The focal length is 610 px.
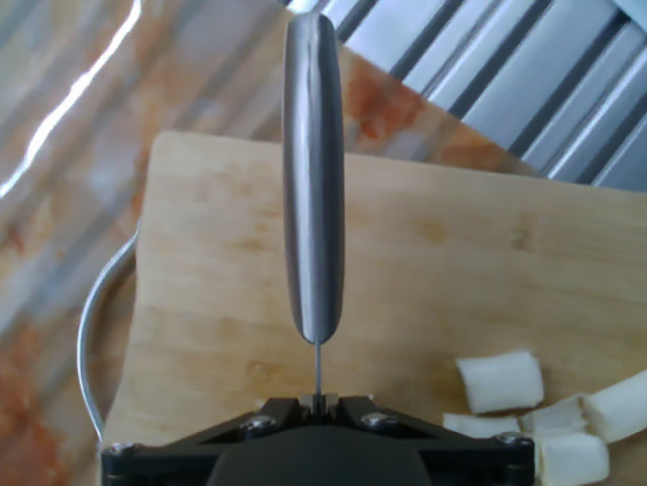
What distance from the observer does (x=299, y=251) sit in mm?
161

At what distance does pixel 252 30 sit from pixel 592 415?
0.28 meters

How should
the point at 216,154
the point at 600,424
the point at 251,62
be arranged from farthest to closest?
1. the point at 251,62
2. the point at 216,154
3. the point at 600,424

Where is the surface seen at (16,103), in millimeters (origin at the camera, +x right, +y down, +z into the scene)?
(-180, -82, 361)

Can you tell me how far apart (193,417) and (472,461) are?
0.24 metres

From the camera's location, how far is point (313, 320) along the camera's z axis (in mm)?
163

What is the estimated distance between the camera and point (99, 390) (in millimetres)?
346

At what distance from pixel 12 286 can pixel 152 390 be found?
10.6cm

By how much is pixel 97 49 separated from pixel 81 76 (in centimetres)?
1.8

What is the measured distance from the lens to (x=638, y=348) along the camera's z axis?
314 millimetres

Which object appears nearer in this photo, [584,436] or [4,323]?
[584,436]

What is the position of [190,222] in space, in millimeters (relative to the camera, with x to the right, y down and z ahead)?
(-72, -11, 332)

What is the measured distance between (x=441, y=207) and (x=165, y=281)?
154 mm

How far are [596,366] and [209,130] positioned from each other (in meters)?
0.25

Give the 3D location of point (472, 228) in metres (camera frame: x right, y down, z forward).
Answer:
(0.079, -0.008, 0.322)

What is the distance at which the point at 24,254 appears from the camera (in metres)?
0.35

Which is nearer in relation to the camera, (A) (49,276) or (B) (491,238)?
(B) (491,238)

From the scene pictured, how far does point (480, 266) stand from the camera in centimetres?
32.1

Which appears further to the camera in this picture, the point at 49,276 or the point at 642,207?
the point at 49,276

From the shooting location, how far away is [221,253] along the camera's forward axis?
0.33 m

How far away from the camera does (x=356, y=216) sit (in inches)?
12.84

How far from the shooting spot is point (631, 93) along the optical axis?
342 mm

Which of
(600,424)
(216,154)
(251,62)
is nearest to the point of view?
(600,424)
